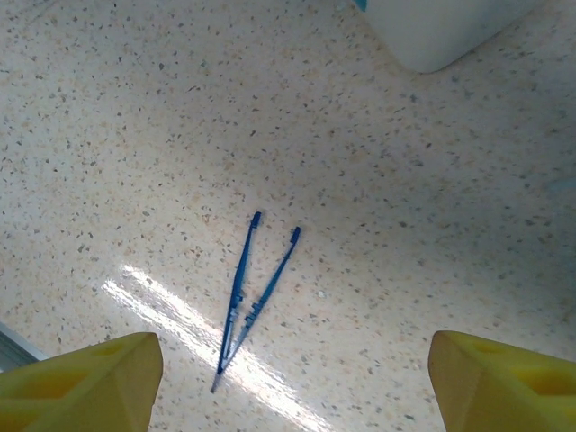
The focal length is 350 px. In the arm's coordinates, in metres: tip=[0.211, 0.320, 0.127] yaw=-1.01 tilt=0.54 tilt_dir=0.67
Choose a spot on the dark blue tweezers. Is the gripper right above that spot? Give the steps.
Dark blue tweezers: pixel (238, 280)
Going straight down, the gripper lands at: (306, 294)
Offset right in the image ≈ -0.039 m
Offset up in the image ≈ 0.009 m
Image right, in the arm's axes = (cos(yaw), sin(yaw)) = (cos(-1.01), sin(-1.01)) = (0.532, -0.847)
Image up, in the arm's axes = (-sin(yaw), cos(yaw)) = (0.847, 0.532)
Move = offset right * image right + offset up * image up = -0.039 * (0.532, -0.847) + 0.009 * (0.847, 0.532) = (-0.013, 0.038) m
New position = tip + move = (0.211, 0.320) + (-0.013, 0.038) = (0.198, 0.358) m
Length of the move = sqrt((-0.013)^2 + 0.038^2) = 0.040 m
Lined up (within 0.02 m)? 0.040 >= 0.02, so no
